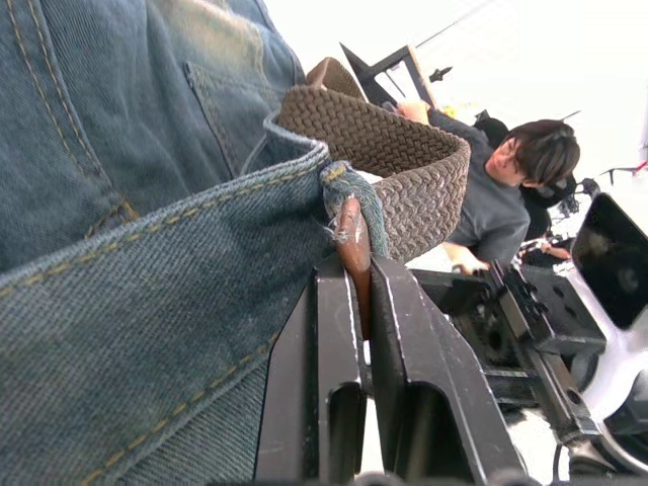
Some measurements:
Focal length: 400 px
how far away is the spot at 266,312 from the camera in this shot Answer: approximately 11cm
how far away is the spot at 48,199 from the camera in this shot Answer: approximately 11cm
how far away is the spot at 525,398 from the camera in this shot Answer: approximately 14cm
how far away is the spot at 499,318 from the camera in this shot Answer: approximately 17cm
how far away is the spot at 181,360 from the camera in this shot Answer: approximately 10cm
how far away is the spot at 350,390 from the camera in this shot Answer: approximately 6cm
